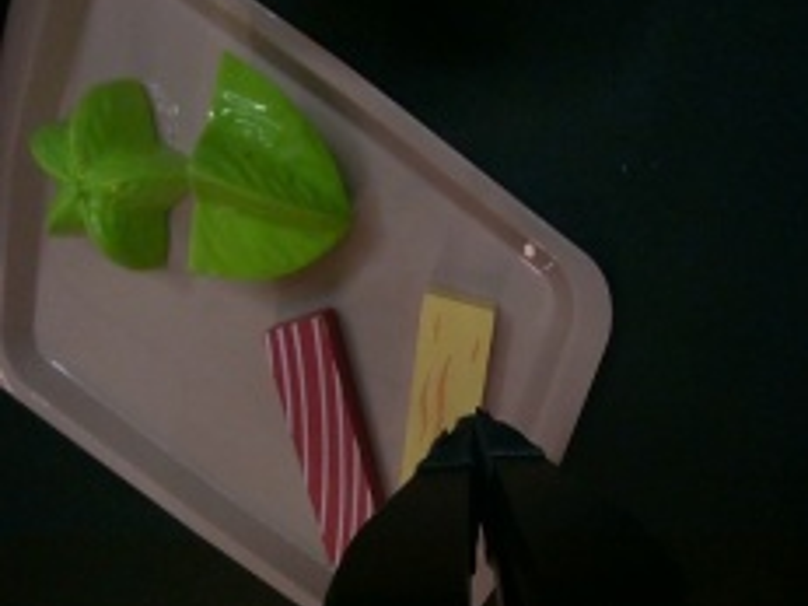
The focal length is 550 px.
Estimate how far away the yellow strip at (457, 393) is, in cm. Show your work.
True size ≈ 2.6 cm
Edge pixels: (410, 387), (483, 397)
Apparent size = sqrt((483 - 410)^2 + (397 - 387)^2) = 74 px
Distance = focal length * true size / apparent size = 550 * 2.6 / 74 = 19.3 cm
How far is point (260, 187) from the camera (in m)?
0.163
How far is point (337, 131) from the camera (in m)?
0.189
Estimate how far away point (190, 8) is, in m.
0.185
